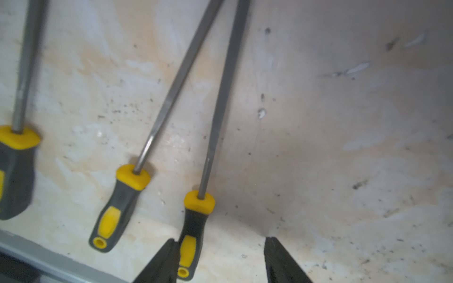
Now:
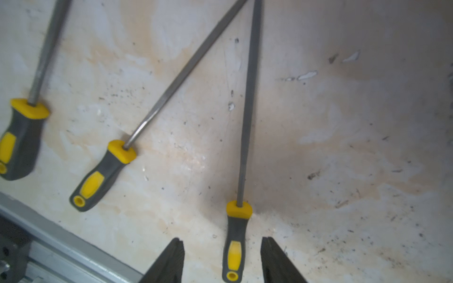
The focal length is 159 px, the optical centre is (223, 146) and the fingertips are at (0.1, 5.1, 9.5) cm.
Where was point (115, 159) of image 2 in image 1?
[128, 187]
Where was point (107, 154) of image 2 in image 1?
[118, 183]
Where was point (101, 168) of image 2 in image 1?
[114, 201]
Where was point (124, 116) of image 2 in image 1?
[131, 135]
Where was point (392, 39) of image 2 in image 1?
out of view
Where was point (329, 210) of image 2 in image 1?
[377, 220]
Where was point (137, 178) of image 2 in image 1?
[152, 203]
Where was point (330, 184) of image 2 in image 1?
[379, 192]
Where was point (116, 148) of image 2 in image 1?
[126, 175]
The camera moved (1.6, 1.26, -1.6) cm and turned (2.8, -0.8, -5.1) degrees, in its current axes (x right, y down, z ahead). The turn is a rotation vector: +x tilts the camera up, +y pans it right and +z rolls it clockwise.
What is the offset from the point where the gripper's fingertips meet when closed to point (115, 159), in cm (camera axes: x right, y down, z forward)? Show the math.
In image 1: (128, 187)
Lens distortion: small
Without the rotation = (128, 187) rotated by (-2.8, 0.8, 5.1) degrees = (126, 186)
Disparity in y = 186 − 159 = 27 px
Pixels from centre = 186 − 146 = 40 px
Depth = (focal length × move down − pixels from centre × move ahead) ÷ disparity = (159 × 1.26 − 40 × (-1.6)) ÷ 27 = (200.34 − (-64)) ÷ 27 = 264.34 ÷ 27 = 9.8 cm
Right of the camera = (x − centre x) × depth ÷ focal length = (115 − 223) × 9.8 ÷ 159 = -6.7 cm
Down from the camera = (y − centre y) × depth ÷ focal length = (159 − 146) × 9.8 ÷ 159 = 0.8 cm
Offset = (right, down, depth) − fingertips = (-6.7, 0.8, 9.8) − (0.1, 5.1, 9.5) = (-6.8, -4.3, 0.3) cm
Is that point where the fingertips would close? no
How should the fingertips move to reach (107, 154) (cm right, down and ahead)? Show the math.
In image 1: (118, 183)
Lens distortion: small
Without the rotation = (118, 183) rotated by (-2.8, 0.8, 5.1) degrees = (117, 181)
Disparity in y = 181 − 154 = 27 px
Pixels from centre = 181 − 146 = 35 px
Depth = (focal length × move down − pixels from centre × move ahead) ÷ disparity = (159 × 1.26 − 35 × (-1.6)) ÷ 27 = (200.34 − (-56)) ÷ 27 = 256.34 ÷ 27 = 9.5 cm
Right of the camera = (x − centre x) × depth ÷ focal length = (107 − 223) × 9.5 ÷ 159 = -6.9 cm
Down from the camera = (y − centre y) × depth ÷ focal length = (154 − 146) × 9.5 ÷ 159 = 0.5 cm
Offset = (right, down, depth) − fingertips = (-6.9, 0.5, 9.5) − (0.1, 5.1, 9.5) = (-7.0, -4.6, 0.0) cm
Is that point where the fingertips would close? no
